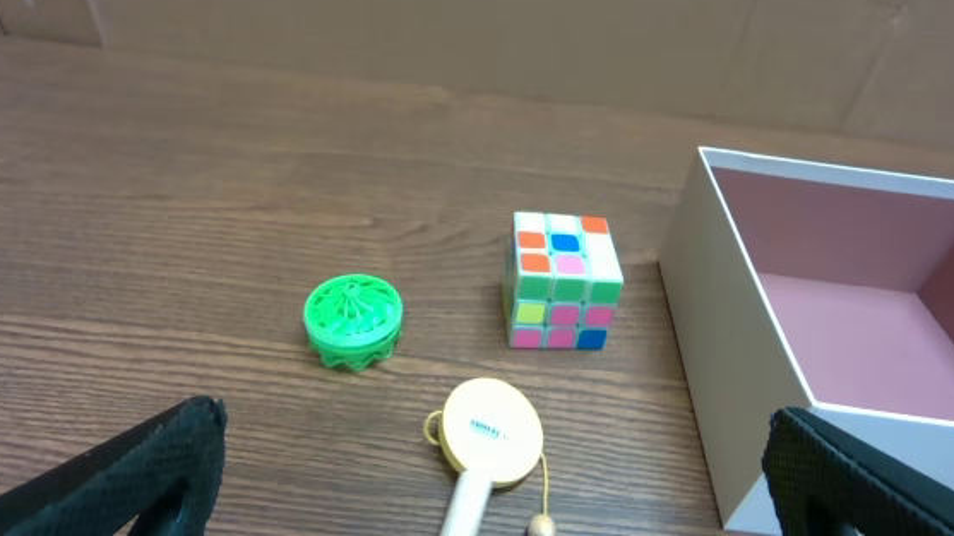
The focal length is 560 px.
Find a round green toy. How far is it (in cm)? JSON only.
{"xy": [353, 305], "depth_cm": 29.9}
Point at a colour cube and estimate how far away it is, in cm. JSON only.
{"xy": [562, 273], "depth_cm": 28.9}
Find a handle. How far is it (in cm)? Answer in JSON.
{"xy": [475, 485], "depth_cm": 23.5}
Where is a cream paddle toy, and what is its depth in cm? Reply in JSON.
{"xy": [490, 425], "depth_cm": 25.8}
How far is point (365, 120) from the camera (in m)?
0.520
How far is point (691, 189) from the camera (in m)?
0.345
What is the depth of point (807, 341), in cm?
34.6
